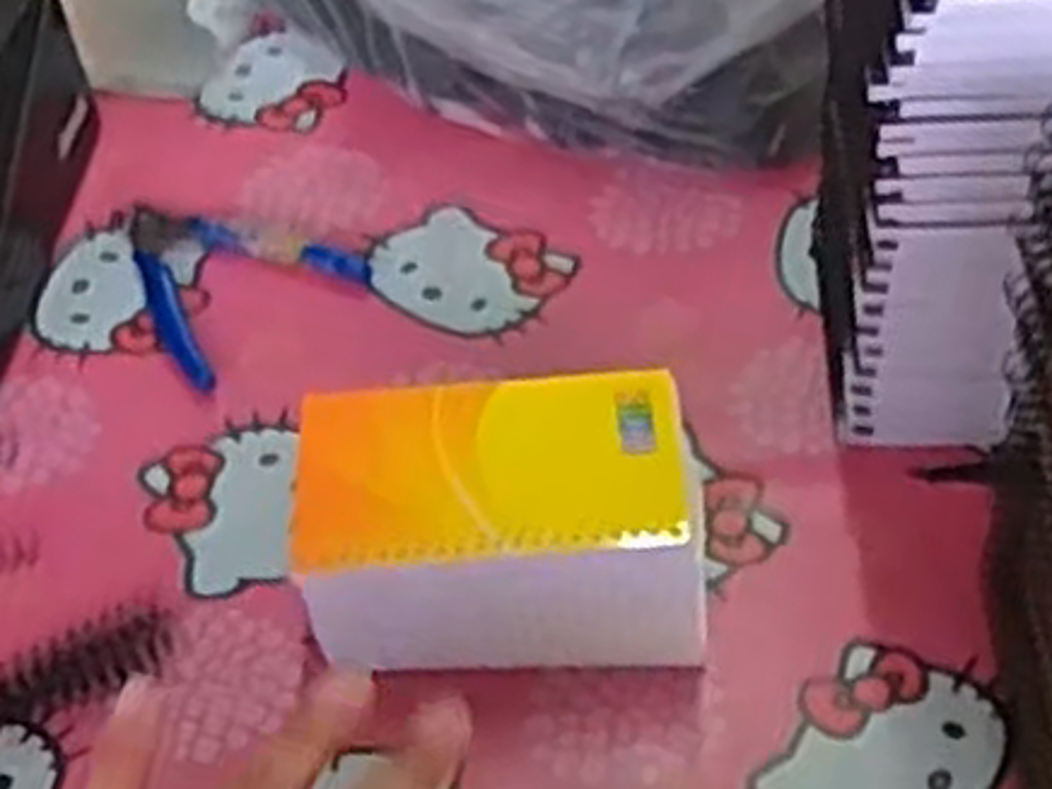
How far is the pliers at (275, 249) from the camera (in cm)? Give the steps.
Edge pixels: (138, 286), (373, 286)
Physical size across the line of sight ≈ 10.0 cm
Size in the image = 373 - 138 = 235 px
Focal length ≈ 1690 px
Depth = focal length × physical size / size in the image = 1690 × 10.0 / 235 = 71.9 cm
